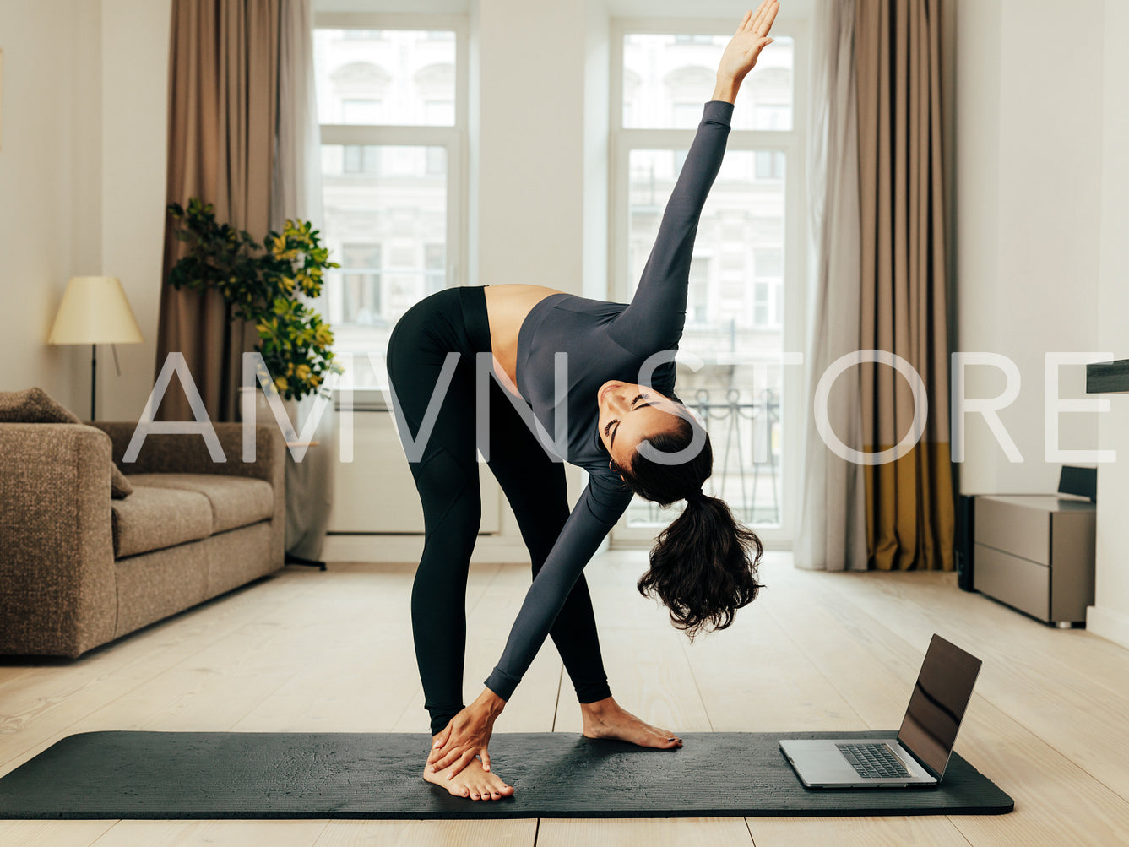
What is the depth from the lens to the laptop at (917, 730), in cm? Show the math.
Edges: (803, 785), (981, 662)
Actual span across the view ≈ 39.1 cm
Apparent span = sqrt((981 - 803)^2 + (785 - 662)^2) = 216 px
Focal length ≈ 900 px
Depth = focal length * actual span / apparent span = 900 * 39.1 / 216 = 162.9 cm
